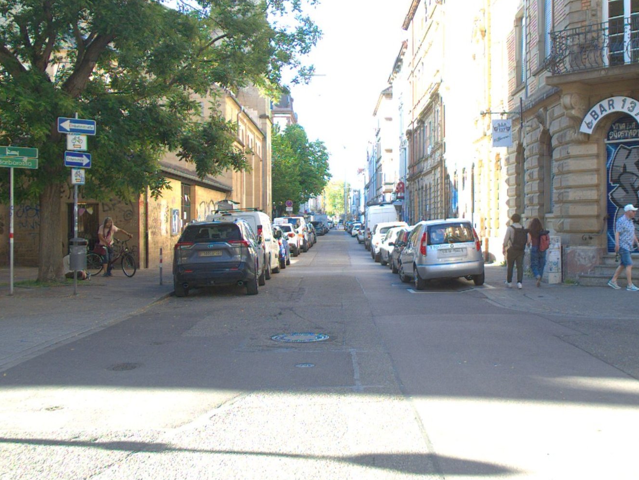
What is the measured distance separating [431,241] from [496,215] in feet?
34.1

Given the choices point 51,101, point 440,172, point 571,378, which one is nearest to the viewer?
point 571,378

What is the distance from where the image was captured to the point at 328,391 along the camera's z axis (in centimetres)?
720

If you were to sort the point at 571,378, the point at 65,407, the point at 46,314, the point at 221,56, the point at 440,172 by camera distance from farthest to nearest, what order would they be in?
the point at 440,172
the point at 221,56
the point at 46,314
the point at 571,378
the point at 65,407

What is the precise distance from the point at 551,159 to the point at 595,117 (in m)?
3.86

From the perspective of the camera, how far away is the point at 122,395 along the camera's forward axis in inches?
281

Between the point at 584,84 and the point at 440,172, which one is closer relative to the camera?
the point at 584,84

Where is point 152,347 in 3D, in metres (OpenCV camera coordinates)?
(-2.06, 1.27, 9.77)

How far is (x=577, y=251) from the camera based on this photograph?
60.1ft

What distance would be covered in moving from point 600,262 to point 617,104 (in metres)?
3.46

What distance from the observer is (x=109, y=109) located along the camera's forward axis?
18.1 m

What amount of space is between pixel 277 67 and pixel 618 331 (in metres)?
16.9

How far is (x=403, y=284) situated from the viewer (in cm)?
2060

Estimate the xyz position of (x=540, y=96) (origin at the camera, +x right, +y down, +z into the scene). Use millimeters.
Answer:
(5888, -3627, 20488)

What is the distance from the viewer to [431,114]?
47696 mm

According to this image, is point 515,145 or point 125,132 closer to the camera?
point 125,132

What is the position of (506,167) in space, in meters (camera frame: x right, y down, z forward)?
(6.37, -2.36, 26.33)

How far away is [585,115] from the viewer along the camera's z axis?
1793 cm

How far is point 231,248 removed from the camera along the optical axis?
1709cm

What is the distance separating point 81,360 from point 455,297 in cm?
940

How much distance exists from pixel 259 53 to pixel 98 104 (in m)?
5.04

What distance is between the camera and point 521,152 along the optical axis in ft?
81.6

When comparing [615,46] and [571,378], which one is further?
[615,46]
